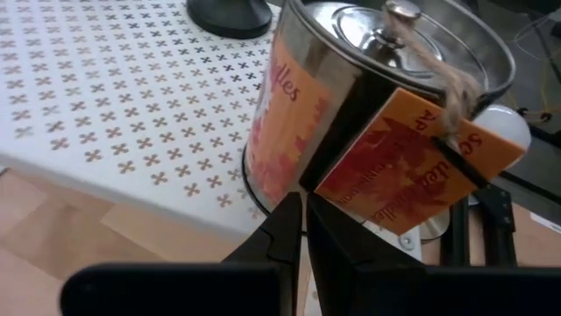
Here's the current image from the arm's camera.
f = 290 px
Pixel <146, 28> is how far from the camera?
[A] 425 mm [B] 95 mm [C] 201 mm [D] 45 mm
C

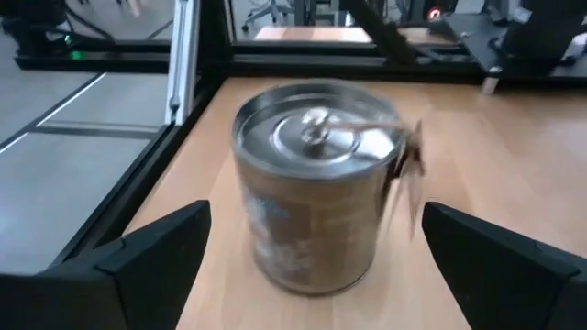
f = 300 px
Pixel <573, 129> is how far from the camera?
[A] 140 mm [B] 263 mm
B

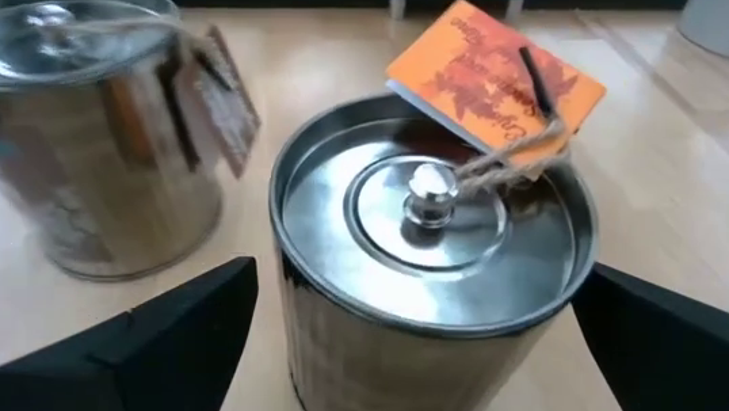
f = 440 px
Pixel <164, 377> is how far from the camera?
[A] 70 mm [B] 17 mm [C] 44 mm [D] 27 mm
A

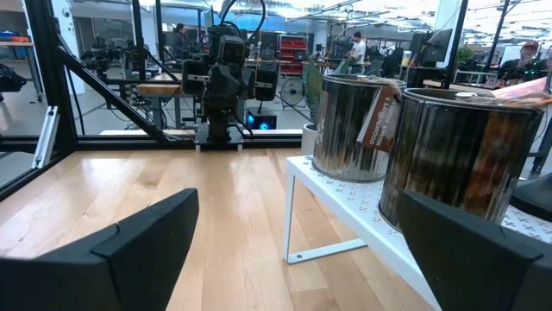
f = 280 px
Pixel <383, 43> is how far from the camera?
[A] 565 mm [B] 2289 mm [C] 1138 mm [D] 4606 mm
D

